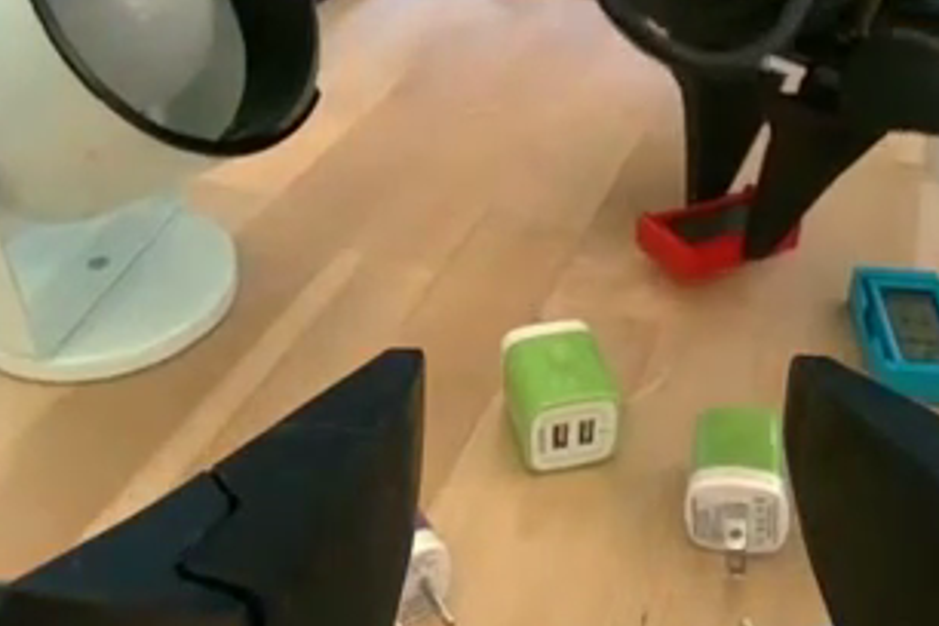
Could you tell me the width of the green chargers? ~36 mm.
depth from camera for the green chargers ~317 mm.
